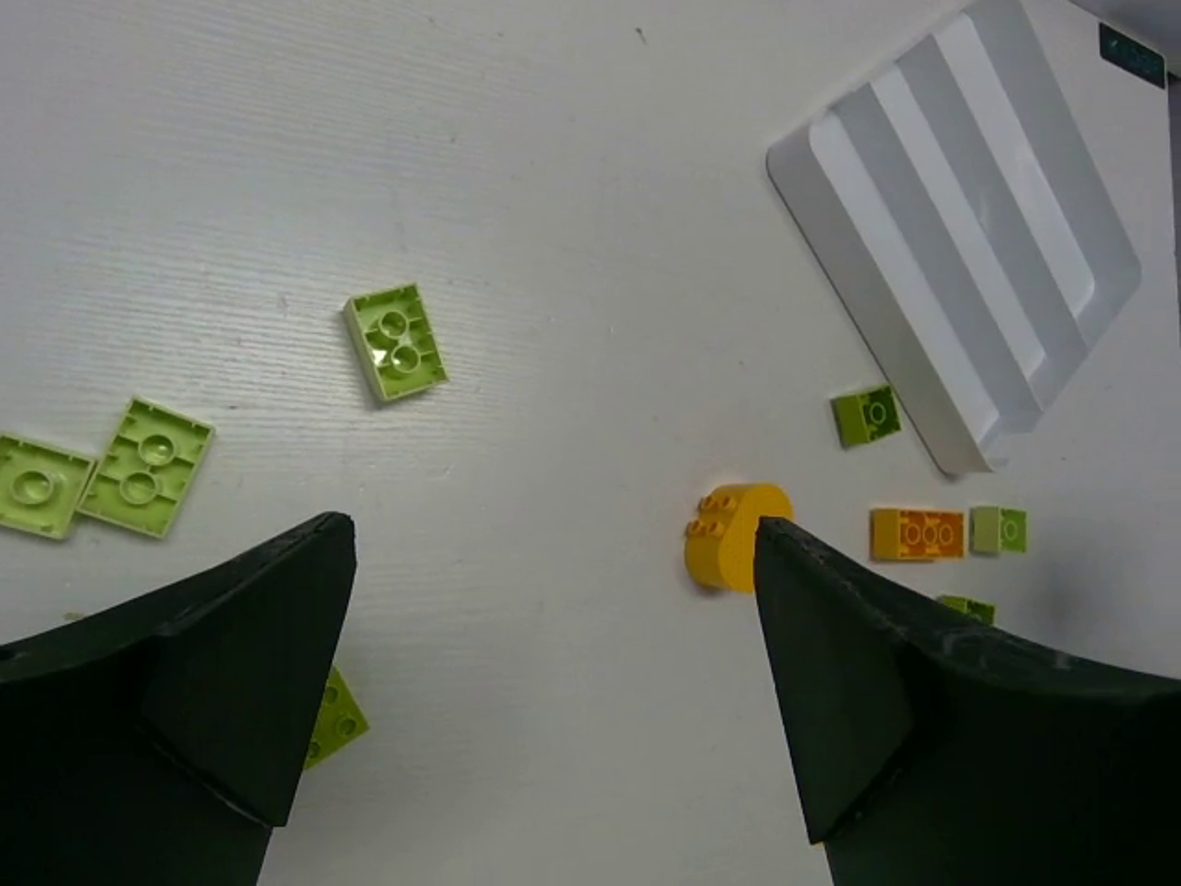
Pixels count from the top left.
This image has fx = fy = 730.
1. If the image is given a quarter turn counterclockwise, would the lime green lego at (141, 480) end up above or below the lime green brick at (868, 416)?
Below
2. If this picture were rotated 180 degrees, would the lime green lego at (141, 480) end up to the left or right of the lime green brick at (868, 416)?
Right
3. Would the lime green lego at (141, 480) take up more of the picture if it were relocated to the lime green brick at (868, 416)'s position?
No
